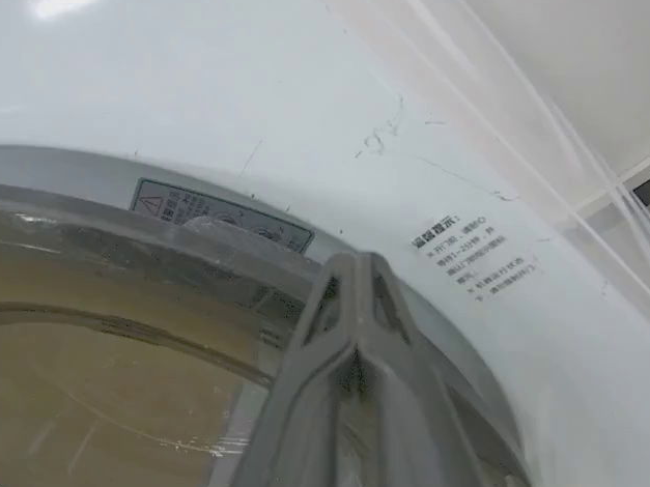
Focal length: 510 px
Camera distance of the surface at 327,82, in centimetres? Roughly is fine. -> About 18 centimetres.
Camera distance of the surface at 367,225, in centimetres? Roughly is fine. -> About 21 centimetres.
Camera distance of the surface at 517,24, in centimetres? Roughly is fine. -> About 63 centimetres.
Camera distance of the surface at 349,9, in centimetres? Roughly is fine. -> About 17 centimetres.
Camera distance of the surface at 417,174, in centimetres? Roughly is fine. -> About 19 centimetres.
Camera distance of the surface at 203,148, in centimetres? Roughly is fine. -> About 20 centimetres.
